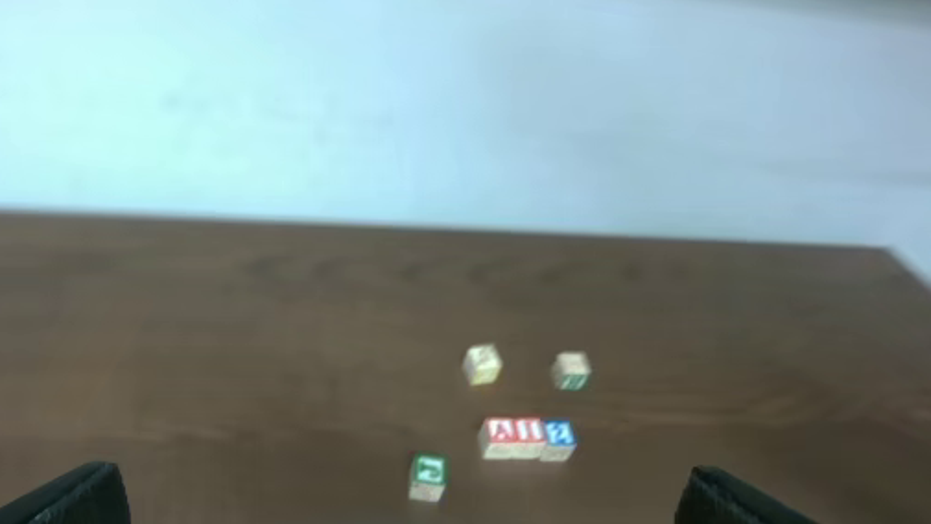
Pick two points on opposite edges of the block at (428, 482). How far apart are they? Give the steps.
Actual size ~ 4.2 cm
Endpoints: (428, 454), (428, 500)
Size in the image = 500 - 454 = 46 px
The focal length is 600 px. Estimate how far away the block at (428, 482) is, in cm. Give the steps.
Distance from the camera = focal length * actual size / size in the image = 600 * 4.2 / 46 = 54.8 cm
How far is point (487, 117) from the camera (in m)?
0.813
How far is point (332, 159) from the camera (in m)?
0.830
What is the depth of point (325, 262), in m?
0.798
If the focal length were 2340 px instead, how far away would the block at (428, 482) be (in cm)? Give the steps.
Distance from the camera = focal length * actual size / size in the image = 2340 * 4.2 / 46 = 213.7 cm
